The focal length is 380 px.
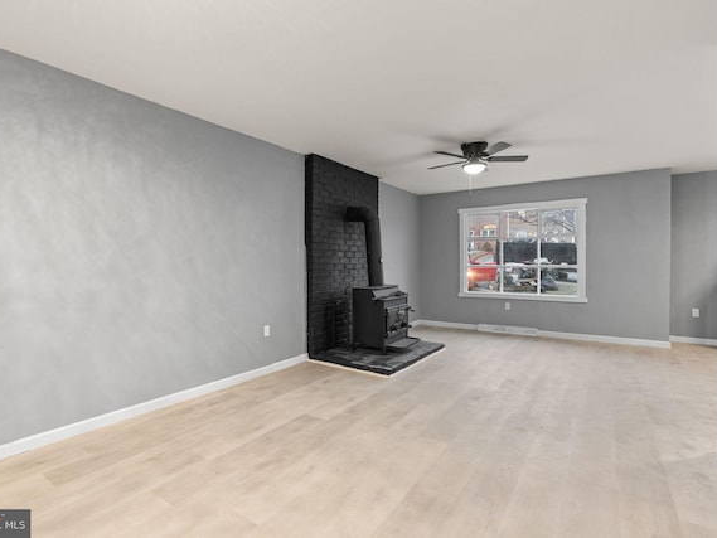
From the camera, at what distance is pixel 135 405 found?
2841mm

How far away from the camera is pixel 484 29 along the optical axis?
2.12m

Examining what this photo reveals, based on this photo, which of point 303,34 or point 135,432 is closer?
point 303,34

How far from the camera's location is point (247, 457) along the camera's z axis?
225cm

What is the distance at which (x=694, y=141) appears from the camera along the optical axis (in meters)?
4.12

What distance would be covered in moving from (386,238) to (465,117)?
2976mm

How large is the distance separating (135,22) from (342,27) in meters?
1.10

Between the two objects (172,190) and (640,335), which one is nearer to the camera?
(172,190)

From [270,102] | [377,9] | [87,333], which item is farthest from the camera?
[270,102]

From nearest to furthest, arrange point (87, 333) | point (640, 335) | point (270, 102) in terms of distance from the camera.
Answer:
point (87, 333), point (270, 102), point (640, 335)

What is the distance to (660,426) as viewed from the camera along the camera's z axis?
2.76 meters

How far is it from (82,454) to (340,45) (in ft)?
9.51

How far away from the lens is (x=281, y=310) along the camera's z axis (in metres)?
4.16

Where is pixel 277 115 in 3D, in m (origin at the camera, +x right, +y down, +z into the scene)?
(-0.70, -1.33, 3.29)

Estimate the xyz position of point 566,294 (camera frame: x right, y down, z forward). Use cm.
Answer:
(321, 39, 603)

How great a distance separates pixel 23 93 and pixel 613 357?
6169mm

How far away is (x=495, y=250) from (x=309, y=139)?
406cm

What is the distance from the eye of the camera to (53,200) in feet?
7.94

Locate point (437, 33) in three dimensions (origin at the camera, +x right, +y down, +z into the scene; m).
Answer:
(0.44, -1.32, 2.15)

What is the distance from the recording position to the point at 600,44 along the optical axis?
7.50ft

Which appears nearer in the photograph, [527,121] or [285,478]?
[285,478]

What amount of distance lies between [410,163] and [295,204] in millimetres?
1656

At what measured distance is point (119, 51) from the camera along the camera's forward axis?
7.42 feet
